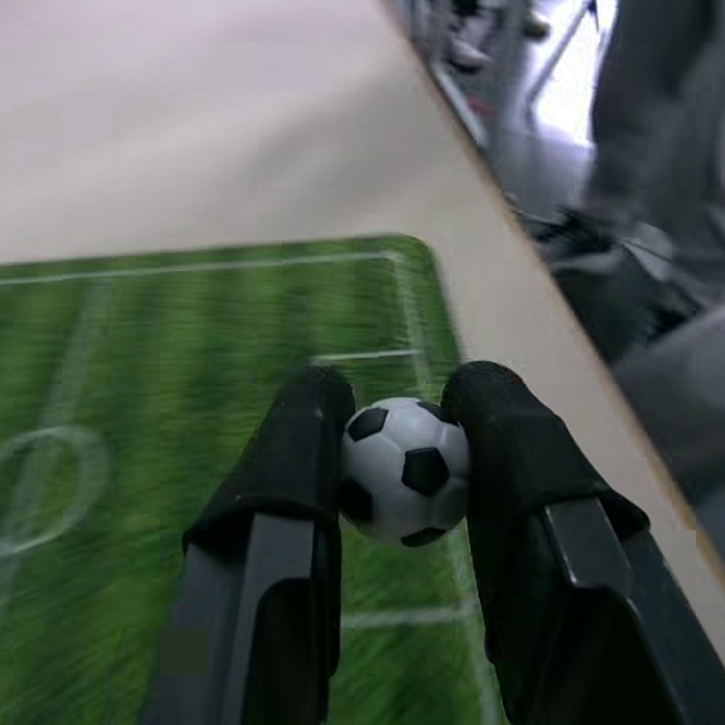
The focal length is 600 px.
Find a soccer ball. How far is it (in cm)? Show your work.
Pixel: (399, 466)
Edge pixels: (405, 398), (405, 544)
Apparent span = 544 - 398 = 146 px
Real span ≈ 2.1 cm
Depth = focal length · real span / apparent span = 600 · 2.1 / 146 = 8.6 cm
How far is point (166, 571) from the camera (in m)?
0.140
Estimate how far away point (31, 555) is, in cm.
14.6
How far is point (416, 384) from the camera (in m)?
0.176
